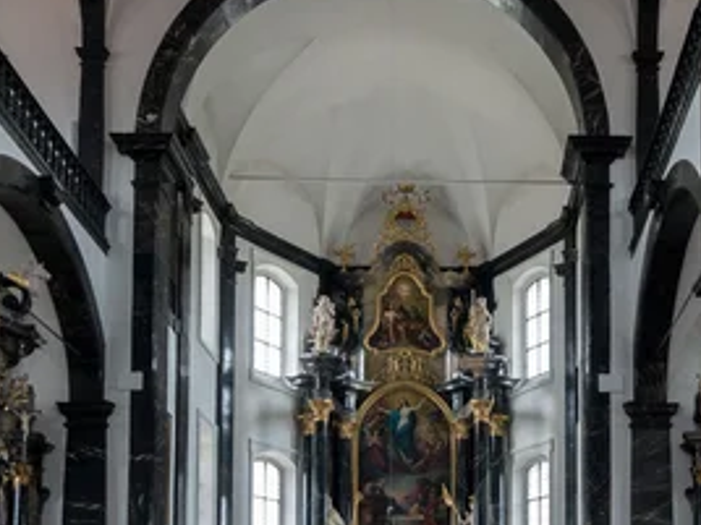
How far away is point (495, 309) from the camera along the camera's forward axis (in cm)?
2838

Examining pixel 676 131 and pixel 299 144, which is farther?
pixel 299 144

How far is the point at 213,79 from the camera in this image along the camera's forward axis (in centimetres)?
2339

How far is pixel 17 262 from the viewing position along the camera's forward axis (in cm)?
1837

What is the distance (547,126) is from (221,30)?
27.0 feet

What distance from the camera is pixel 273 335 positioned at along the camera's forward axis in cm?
2785

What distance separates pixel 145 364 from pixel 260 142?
8.94m

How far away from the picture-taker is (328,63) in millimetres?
25600

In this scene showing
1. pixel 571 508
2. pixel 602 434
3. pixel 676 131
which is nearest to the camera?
pixel 676 131

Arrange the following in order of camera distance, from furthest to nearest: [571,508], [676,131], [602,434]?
[571,508] → [602,434] → [676,131]

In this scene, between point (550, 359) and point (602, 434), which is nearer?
point (602, 434)

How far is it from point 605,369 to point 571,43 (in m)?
3.45

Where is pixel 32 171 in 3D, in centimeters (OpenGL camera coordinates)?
(-274, 79, -1536)

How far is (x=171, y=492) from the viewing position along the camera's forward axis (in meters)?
19.8

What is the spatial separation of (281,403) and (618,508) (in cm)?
1026

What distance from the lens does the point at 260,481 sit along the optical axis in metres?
27.1

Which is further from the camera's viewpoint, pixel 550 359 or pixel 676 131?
pixel 550 359

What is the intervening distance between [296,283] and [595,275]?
10.7 m

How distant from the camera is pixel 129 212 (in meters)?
18.4

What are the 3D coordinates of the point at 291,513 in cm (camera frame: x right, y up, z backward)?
(-91, -392, -2752)

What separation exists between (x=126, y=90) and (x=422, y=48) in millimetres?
7685

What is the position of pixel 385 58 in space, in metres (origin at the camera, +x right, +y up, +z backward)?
(0.52, 3.01, -25.83)

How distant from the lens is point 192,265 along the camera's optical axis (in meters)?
22.2
